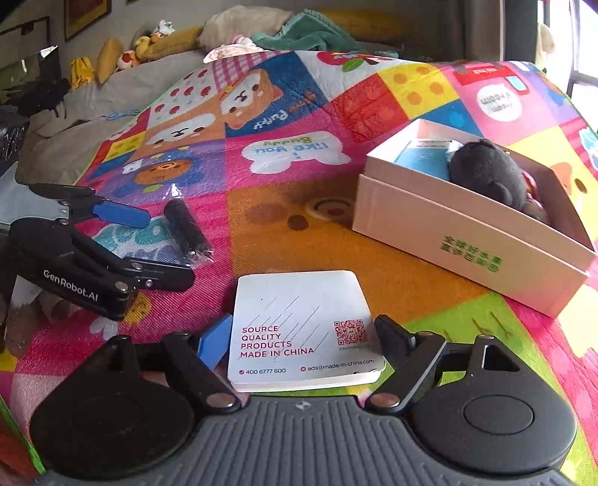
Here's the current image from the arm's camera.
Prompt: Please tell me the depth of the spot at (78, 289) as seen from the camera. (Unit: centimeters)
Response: 10.2 cm

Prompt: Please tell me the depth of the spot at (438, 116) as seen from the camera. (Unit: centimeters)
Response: 35.4 cm

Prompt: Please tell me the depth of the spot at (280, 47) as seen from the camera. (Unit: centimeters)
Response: 74.0 cm

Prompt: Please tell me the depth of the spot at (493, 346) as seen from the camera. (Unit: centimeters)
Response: 7.1 cm

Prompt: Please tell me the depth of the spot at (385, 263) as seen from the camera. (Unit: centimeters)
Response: 20.7 cm

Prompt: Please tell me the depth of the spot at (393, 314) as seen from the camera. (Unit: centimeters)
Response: 17.2 cm

